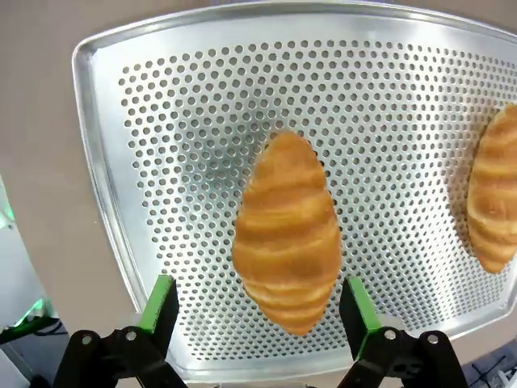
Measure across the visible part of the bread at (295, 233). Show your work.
Actual size ~ 6.3 cm
Endpoints: (236, 218), (340, 245)
Size in the image = sqrt((340 - 236)**2 + (245 - 218)**2) = 107 px
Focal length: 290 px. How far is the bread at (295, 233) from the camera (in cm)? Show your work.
Depth = focal length * actual size / size in the image = 290 * 6.3 / 107 = 17.1 cm
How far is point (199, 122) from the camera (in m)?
0.176
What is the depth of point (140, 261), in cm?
21.1
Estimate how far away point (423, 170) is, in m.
0.190
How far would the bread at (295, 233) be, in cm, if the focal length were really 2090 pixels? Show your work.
Depth = focal length * actual size / size in the image = 2090 * 6.3 / 107 = 123.1 cm
